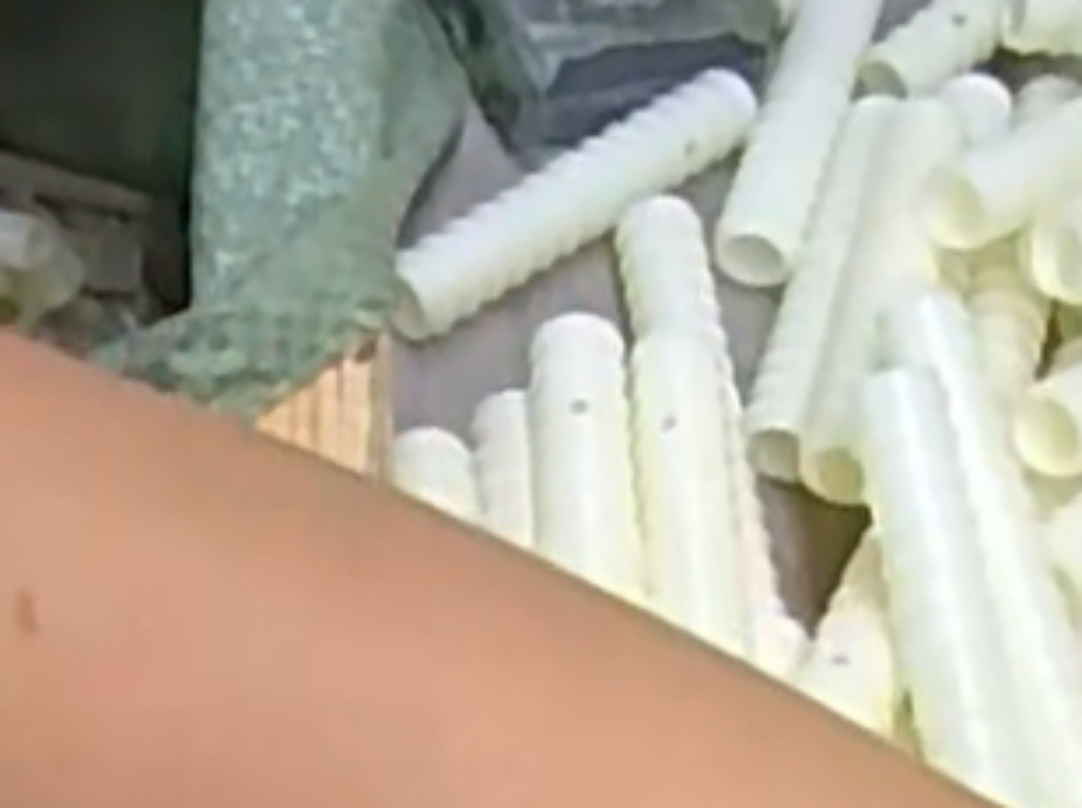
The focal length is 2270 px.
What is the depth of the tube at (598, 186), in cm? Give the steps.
Edges: (399, 305), (755, 92)
Real size ≈ 6.9 cm
Size in the image = √((755 − 399)² + (305 − 92)²) = 415 px
Depth = focal length × real size / size in the image = 2270 × 6.9 / 415 = 37.7 cm
